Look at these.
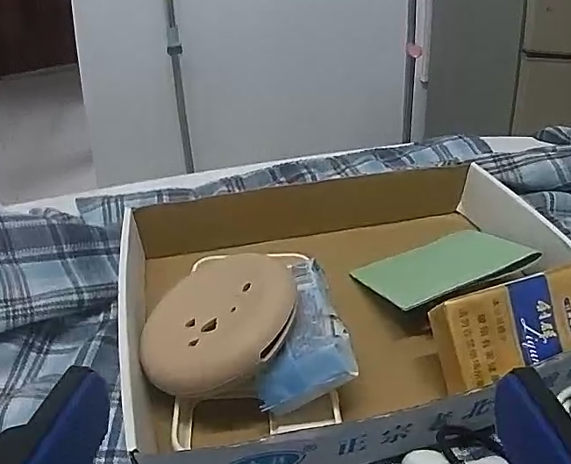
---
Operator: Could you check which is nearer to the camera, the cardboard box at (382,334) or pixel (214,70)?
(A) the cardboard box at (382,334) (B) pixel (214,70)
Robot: A
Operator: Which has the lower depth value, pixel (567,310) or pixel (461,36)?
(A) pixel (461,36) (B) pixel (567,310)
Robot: B
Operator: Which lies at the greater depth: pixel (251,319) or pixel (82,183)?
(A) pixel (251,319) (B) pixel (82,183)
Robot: B
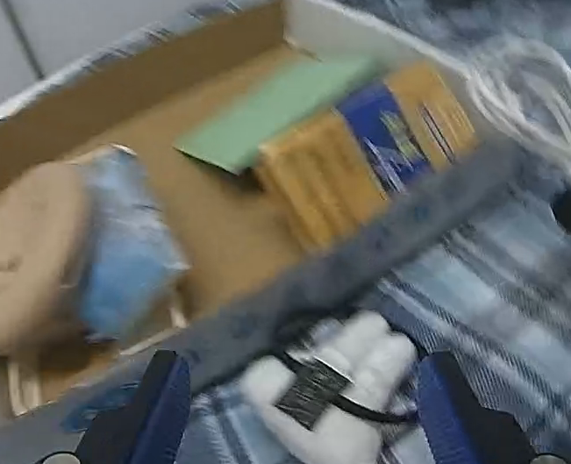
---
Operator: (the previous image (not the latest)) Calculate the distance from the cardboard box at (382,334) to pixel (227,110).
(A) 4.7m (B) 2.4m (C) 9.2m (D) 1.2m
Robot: D
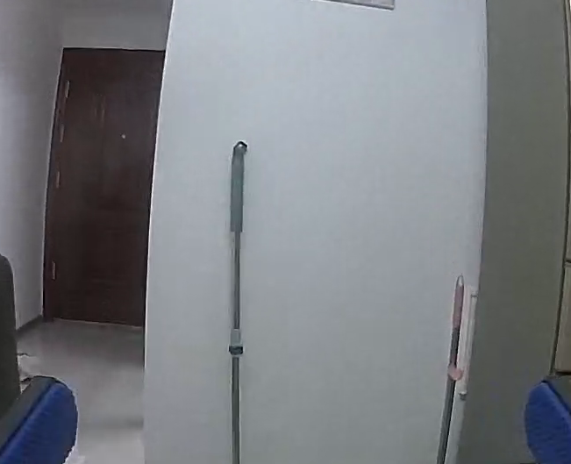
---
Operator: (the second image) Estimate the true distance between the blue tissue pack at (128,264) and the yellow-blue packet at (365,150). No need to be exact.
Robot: 0.1m
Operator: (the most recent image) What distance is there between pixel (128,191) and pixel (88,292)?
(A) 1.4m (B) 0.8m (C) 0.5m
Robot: B
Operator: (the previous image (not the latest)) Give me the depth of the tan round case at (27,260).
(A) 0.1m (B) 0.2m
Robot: B
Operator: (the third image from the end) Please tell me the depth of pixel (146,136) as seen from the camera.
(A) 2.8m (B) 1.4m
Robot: B
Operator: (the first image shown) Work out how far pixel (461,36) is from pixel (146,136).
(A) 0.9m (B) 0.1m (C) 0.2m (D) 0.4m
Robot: A
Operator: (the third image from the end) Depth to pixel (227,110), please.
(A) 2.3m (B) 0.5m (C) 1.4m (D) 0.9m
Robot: C
